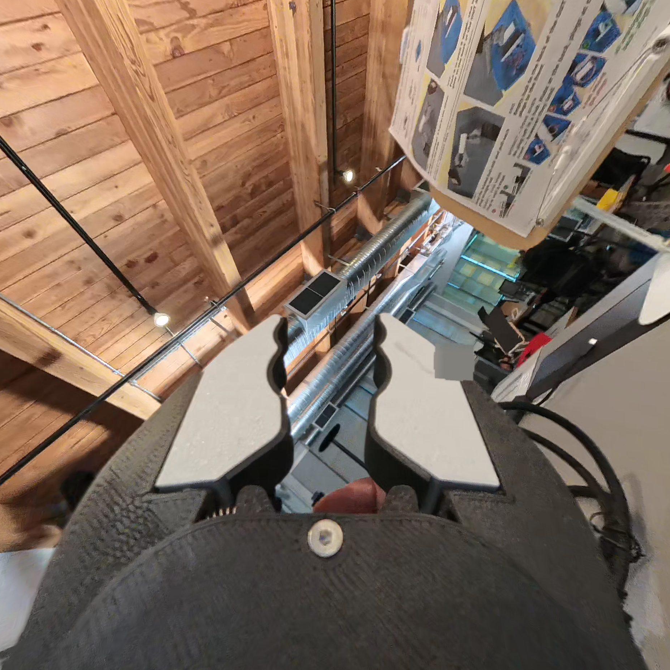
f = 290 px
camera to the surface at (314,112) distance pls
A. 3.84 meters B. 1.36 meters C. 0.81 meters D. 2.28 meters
D

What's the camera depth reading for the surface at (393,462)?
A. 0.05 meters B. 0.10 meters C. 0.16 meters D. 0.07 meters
D

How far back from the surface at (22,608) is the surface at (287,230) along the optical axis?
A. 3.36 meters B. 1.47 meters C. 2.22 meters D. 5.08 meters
B

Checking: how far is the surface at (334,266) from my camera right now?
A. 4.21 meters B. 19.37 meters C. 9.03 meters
A

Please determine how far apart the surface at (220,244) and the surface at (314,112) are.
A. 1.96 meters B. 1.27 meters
B

